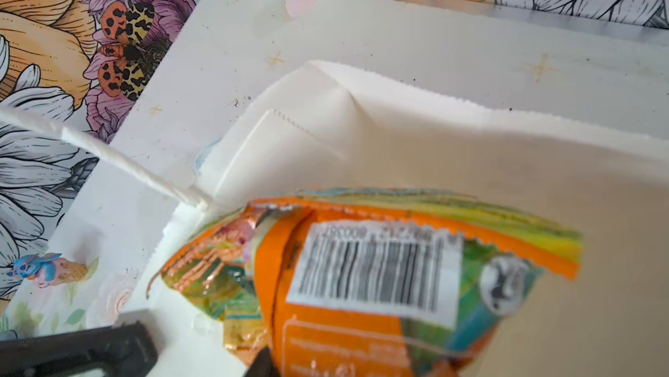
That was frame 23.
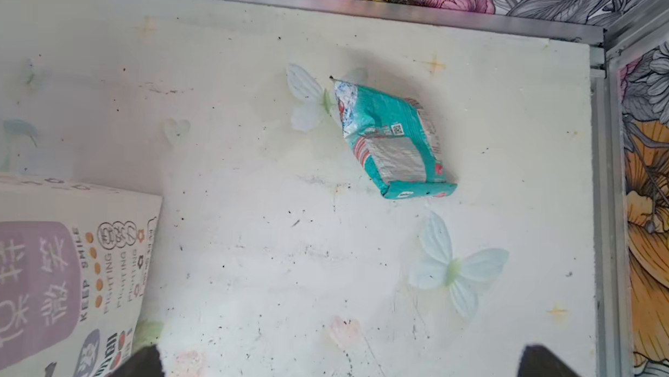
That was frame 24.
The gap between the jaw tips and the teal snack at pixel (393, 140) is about 11.9 inches.
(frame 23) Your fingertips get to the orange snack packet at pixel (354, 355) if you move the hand 0.1 inches right, 0.9 inches up and 0.6 inches back.
